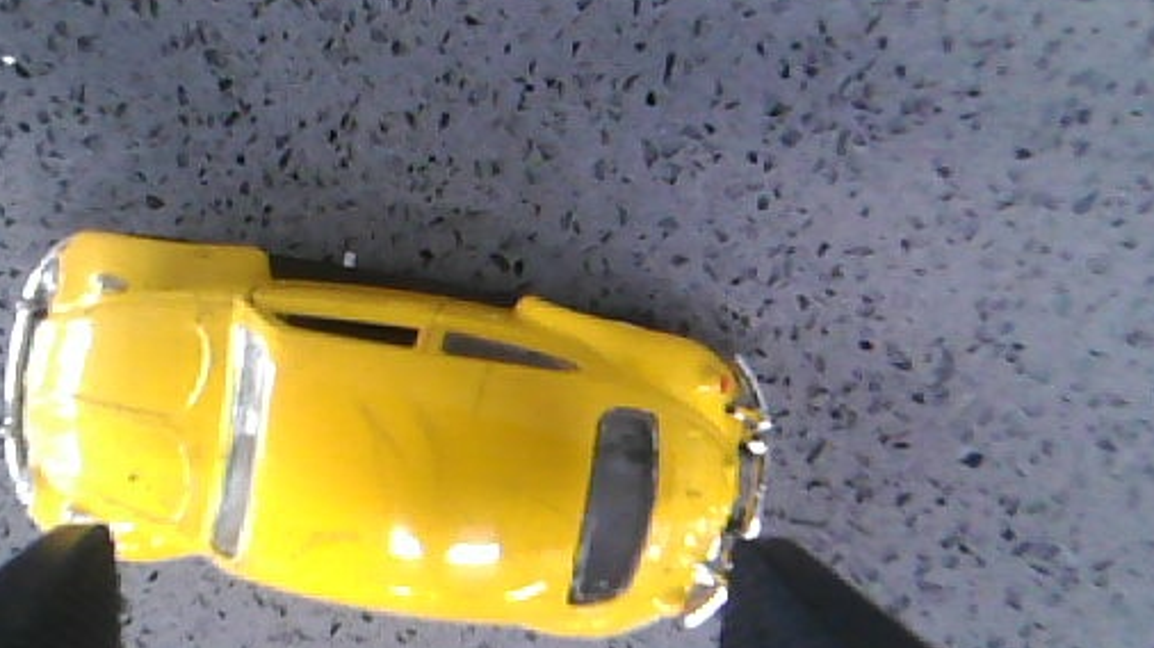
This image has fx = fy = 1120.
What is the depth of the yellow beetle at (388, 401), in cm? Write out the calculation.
Actual size ≈ 4.4 cm
Edges: (353, 606), (408, 291)
Size in the image = sqrt((408 - 353)^2 + (606 - 291)^2) = 320 px
Depth = focal length * actual size / size in the image = 1120 * 4.4 / 320 = 15.4 cm
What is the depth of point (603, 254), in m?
0.176
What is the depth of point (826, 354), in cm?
17.5
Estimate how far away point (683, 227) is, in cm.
17.5
